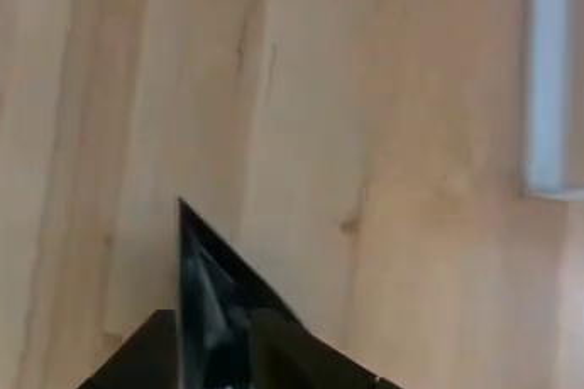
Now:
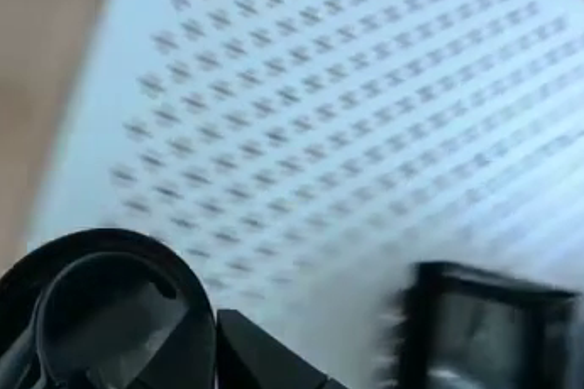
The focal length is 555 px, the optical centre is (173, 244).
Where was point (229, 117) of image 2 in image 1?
out of view
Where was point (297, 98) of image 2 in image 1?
out of view
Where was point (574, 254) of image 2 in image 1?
out of view
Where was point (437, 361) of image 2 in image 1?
out of view
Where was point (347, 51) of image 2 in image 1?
out of view
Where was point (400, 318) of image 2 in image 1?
out of view
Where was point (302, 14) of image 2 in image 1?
out of view
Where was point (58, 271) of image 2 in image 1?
moved
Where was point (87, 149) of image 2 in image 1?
out of view
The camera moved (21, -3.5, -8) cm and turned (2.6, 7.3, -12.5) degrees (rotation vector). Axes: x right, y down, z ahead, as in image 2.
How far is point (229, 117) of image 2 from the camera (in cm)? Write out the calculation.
In image 1: out of view, so can't triangulate
Depth ≈ 19.2 cm
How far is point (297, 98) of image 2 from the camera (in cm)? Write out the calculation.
In image 1: out of view, so can't triangulate
Depth ≈ 19.9 cm
